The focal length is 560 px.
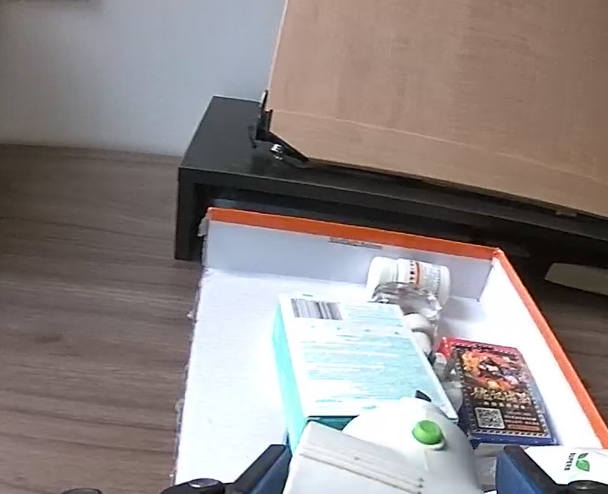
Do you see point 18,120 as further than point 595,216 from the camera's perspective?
Yes

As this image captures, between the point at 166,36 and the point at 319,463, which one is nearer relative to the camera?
the point at 319,463

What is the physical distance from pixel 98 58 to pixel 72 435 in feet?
1.38

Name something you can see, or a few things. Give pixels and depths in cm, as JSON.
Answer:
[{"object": "green button", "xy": [427, 432], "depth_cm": 11.9}]

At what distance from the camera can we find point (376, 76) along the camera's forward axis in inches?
16.91

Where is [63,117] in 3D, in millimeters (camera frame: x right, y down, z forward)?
(-269, -150, 566)

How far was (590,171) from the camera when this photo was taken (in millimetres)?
450

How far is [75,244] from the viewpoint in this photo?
0.41m

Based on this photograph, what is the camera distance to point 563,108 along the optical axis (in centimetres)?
45.0

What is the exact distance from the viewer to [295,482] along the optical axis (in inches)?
3.89

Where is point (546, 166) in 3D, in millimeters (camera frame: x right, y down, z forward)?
(198, -72, 429)

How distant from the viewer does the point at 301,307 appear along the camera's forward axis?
0.28 meters

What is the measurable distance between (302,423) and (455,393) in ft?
0.35

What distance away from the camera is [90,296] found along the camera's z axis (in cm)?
36.1

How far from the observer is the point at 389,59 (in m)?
0.43

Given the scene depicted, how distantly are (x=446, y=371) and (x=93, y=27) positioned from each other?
48.8 cm

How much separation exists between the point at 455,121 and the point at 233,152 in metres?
0.18

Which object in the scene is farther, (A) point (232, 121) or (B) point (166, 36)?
(B) point (166, 36)
